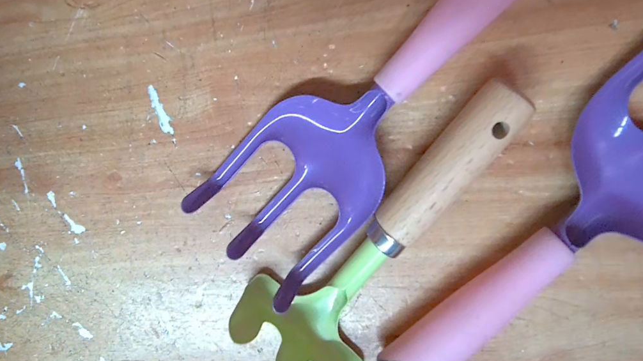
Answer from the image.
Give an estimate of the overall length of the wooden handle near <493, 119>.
0.078 m.
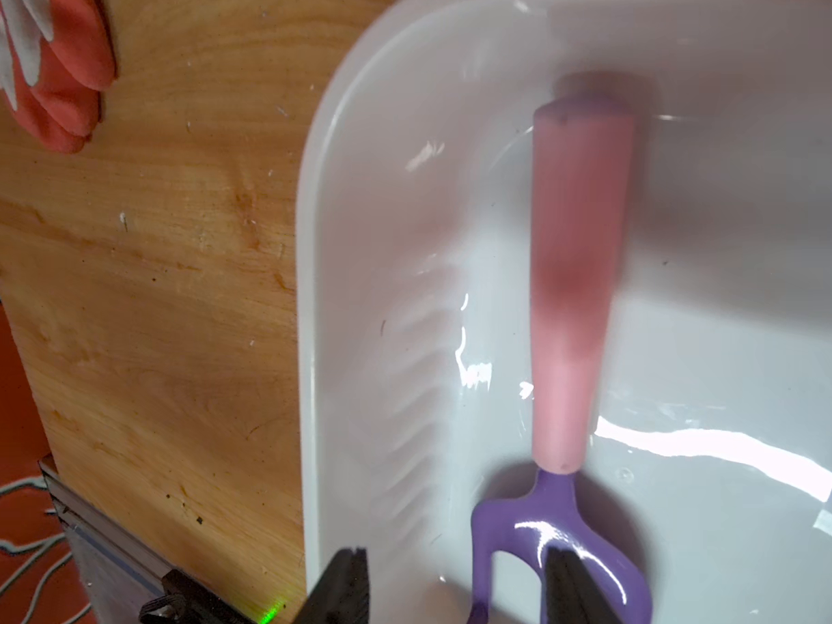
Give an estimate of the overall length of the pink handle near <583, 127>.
0.106 m.
